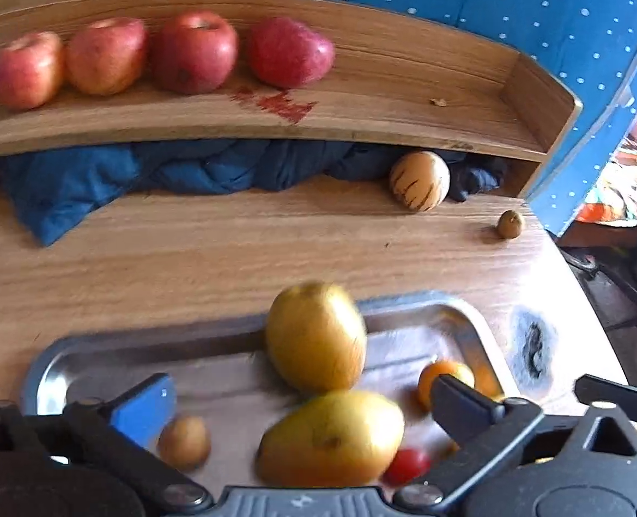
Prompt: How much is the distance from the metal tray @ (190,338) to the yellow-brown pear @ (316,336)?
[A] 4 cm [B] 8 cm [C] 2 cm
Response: B

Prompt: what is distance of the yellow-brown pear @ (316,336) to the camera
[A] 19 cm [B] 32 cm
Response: A

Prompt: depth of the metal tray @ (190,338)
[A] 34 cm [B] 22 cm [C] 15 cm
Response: B

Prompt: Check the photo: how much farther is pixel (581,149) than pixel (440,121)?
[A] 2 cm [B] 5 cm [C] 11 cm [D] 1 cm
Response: C

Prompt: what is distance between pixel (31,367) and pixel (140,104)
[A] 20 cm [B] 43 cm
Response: A

